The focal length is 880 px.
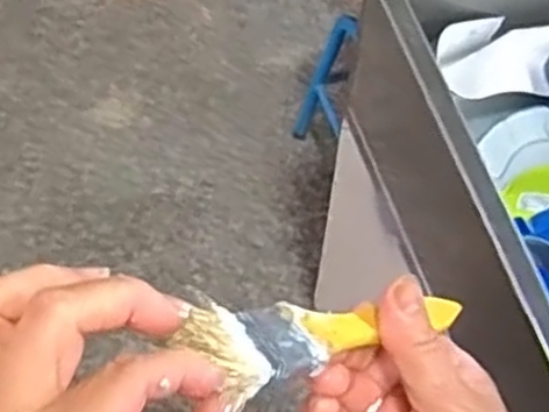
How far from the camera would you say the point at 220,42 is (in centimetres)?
174.5

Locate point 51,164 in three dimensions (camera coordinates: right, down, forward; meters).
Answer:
(-0.427, -0.079, 1.698)

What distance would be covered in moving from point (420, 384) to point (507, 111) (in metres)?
0.557

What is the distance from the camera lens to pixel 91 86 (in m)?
1.795

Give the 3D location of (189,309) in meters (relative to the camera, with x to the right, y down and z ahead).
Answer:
(-0.031, 0.038, 0.321)

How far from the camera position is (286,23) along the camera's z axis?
1.855 meters

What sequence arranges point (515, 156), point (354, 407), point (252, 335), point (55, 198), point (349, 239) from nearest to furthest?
point (252, 335), point (354, 407), point (515, 156), point (349, 239), point (55, 198)

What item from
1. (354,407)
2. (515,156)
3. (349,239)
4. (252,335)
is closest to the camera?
(252,335)

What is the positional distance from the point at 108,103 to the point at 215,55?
23.7 centimetres

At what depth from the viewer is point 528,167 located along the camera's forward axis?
835 mm

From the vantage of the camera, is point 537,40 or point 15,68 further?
point 15,68

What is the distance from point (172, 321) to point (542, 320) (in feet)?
1.169

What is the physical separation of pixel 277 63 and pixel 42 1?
0.522 meters

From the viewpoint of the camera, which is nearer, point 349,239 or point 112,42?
point 349,239

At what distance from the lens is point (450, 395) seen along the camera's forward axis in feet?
1.164

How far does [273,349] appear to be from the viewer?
0.338m

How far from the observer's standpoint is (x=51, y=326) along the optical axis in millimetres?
285

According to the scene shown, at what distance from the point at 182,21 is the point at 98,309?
1.645 metres

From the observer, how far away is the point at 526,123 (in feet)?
2.802

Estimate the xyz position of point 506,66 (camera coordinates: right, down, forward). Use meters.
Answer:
(0.223, -0.134, 0.836)

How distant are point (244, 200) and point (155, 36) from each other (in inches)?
17.67

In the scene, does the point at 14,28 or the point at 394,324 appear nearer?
the point at 394,324

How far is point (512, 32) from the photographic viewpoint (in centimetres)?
87.0
